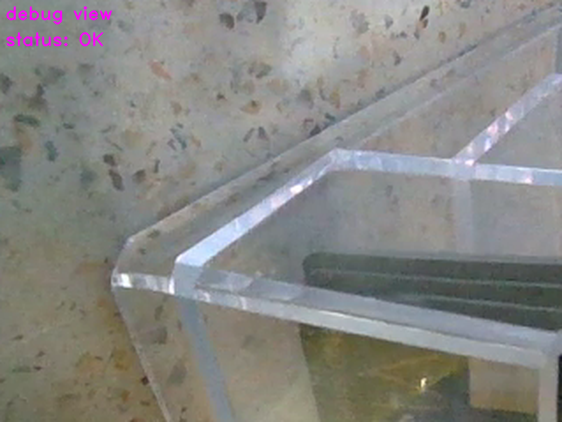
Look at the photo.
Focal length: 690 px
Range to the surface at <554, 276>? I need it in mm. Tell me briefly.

Looks like 73 mm.

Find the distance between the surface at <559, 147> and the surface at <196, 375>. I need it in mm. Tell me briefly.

Approximately 61 mm.

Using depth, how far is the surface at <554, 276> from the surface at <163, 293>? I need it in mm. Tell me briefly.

It comes to 44 mm.

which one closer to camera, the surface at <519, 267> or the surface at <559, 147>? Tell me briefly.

The surface at <519, 267> is in front.

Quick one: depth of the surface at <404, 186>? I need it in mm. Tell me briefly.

Roughly 92 mm.

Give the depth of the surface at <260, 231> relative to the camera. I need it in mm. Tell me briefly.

I'd estimate 87 mm.

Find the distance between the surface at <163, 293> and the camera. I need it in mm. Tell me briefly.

Close to 80 mm.

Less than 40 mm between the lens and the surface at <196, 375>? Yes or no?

no

